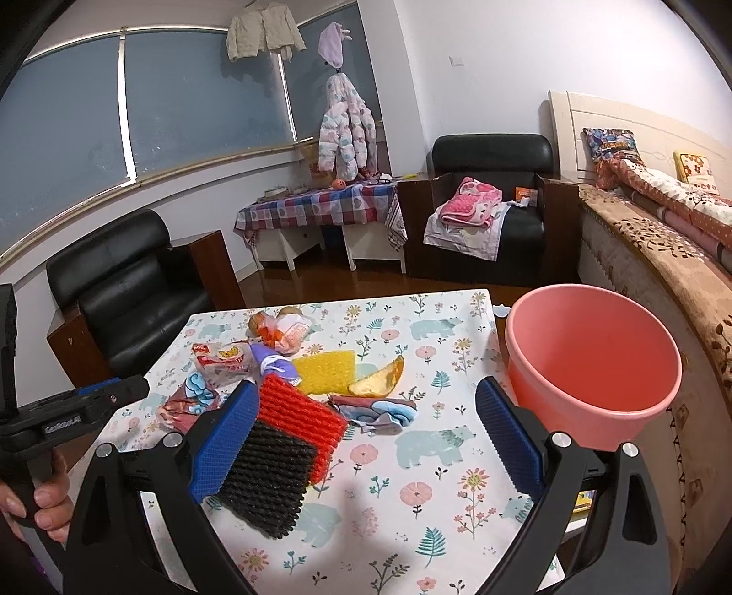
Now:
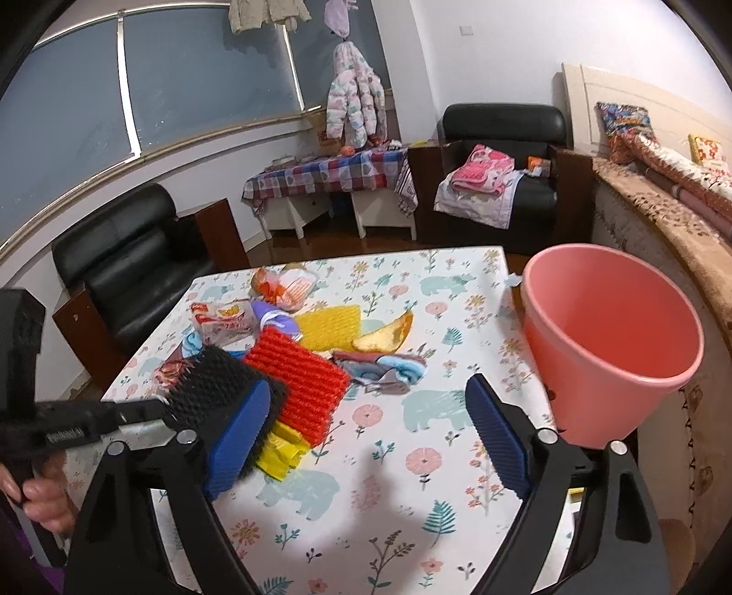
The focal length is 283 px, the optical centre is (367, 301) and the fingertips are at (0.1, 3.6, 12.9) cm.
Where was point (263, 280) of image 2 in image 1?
[262, 324]
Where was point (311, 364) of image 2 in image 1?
[311, 410]
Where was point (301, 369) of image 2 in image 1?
[302, 414]
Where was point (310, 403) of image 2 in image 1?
[311, 445]
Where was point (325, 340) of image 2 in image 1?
[322, 384]
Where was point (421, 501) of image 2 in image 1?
[415, 528]
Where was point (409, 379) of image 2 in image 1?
[401, 422]
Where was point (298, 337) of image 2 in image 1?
[297, 381]
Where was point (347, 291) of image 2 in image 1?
[341, 335]
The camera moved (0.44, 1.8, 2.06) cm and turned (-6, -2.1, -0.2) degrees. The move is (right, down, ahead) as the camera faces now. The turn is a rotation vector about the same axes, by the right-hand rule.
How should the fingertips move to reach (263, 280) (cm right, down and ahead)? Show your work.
Match in image 1: (262, 324)
Lens distortion: too large to triangulate
Estimated depth ~ 30.8 cm
Right of the camera ~ -11.9 cm
Down from the camera ~ -2.5 cm
From the fingertips = (right, down, depth) - fingertips = (-11.9, -2.5, 30.8) - (0.1, 3.6, 12.9) = (-12.0, -6.1, 17.9) cm
Would the fingertips close on that exact spot? no
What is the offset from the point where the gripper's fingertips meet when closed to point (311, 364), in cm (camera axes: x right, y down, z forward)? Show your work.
Match in image 1: (311, 410)
Lens distortion: too large to triangulate
Estimated depth ~ 19.9 cm
Right of the camera ~ -4.1 cm
Down from the camera ~ 4.5 cm
From the fingertips = (right, down, depth) - fingertips = (-4.1, 4.5, 19.9) - (0.1, 3.6, 12.9) = (-4.2, 0.9, 7.0) cm
Would the fingertips close on that exact spot? no
